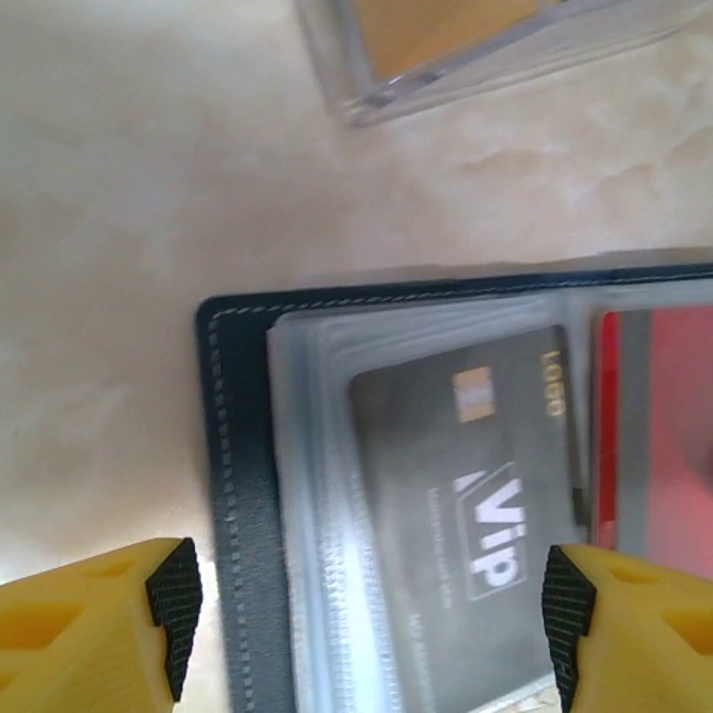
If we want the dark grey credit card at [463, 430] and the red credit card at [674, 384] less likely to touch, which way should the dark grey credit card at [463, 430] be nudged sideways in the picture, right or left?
left
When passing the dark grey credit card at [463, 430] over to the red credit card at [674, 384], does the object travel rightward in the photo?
yes
